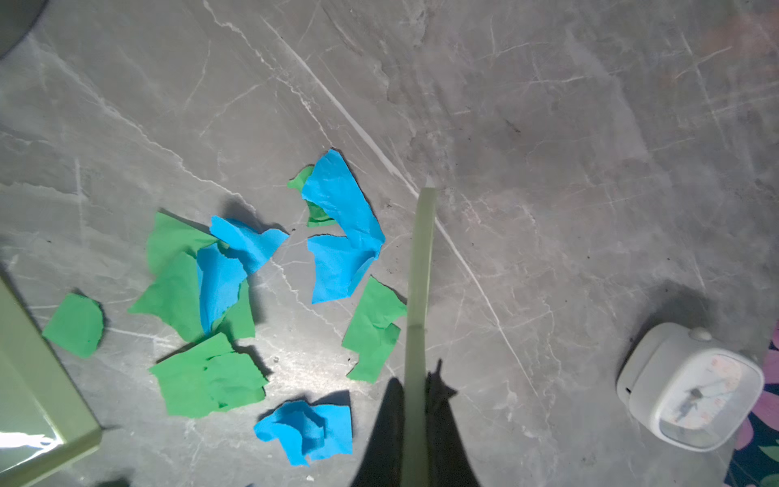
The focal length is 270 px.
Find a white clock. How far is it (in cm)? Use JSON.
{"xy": [688, 386], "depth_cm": 23.2}
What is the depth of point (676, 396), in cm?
22.9
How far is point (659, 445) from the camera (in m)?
0.283
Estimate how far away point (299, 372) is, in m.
0.204
